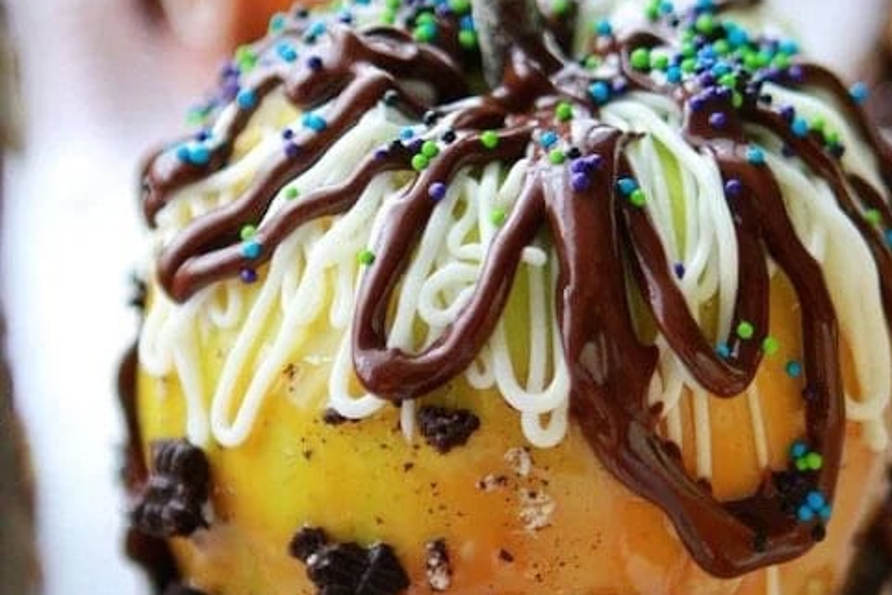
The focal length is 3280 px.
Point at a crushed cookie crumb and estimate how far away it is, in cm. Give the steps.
Position in the image: (173, 492)
Edge pixels: (160, 538), (188, 442)
Apparent size = sqrt((188 - 160)^2 + (538 - 442)^2) = 100 px
True size: about 1.0 cm
Depth = focal length * true size / apparent size = 3280 * 1.0 / 100 = 32.8 cm
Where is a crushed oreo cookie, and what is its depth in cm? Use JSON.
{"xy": [351, 584], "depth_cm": 32.3}
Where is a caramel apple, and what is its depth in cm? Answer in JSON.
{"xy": [533, 466], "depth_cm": 32.1}
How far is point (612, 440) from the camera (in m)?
0.319
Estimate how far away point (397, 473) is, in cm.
32.2
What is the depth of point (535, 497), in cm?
32.2
